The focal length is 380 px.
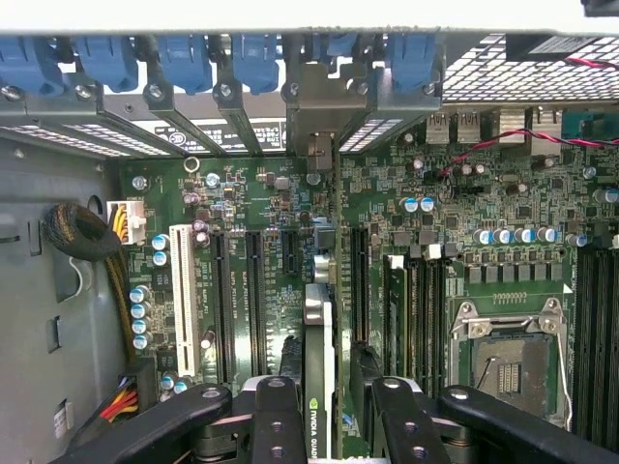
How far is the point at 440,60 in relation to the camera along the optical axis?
0.114 m

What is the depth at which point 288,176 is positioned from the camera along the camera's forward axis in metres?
0.222

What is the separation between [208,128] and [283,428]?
4.42 inches

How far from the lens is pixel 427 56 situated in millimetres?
101

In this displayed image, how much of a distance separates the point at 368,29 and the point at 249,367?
7.93 inches

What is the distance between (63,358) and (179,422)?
11.9 centimetres

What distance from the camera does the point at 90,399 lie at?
7.47 inches

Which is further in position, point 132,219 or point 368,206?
point 368,206

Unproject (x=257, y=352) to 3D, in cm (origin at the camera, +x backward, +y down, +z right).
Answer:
(-22.9, 7.0, -3.1)

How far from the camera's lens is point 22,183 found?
14.7 centimetres

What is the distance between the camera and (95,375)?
19.4cm

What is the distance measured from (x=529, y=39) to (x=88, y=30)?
0.095 metres

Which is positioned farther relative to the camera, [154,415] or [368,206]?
[368,206]

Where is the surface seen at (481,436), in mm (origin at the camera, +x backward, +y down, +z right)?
(-91, 48, 41)

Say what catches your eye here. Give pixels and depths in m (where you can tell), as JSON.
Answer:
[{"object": "empty processor socket", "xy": [508, 352], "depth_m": 0.238}, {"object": "green motherboard", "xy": [262, 193], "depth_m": 0.222}, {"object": "gpu", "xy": [319, 358]}]

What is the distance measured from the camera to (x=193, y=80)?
0.102 metres

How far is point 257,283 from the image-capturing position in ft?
0.742

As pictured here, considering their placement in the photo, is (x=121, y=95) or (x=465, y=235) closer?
(x=121, y=95)
